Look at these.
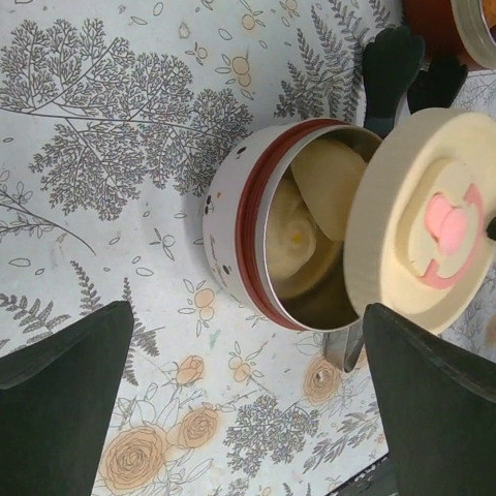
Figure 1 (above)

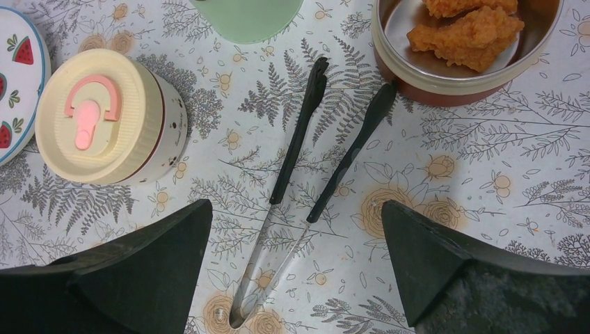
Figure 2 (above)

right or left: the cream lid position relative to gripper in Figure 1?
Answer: right
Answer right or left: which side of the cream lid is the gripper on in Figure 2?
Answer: right
